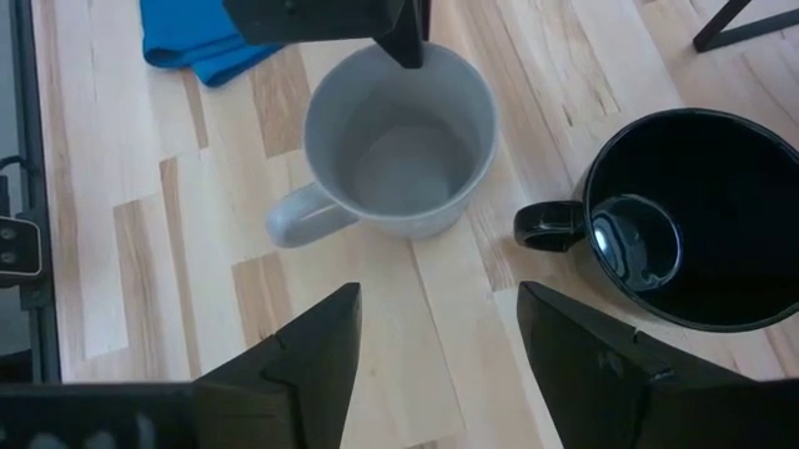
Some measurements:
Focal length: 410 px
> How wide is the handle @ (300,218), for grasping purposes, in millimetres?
37 mm.
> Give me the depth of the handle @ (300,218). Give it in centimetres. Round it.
21 cm.
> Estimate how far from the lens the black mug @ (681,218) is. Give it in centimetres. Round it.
26 cm.
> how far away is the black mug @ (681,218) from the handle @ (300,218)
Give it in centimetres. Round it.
24 cm.
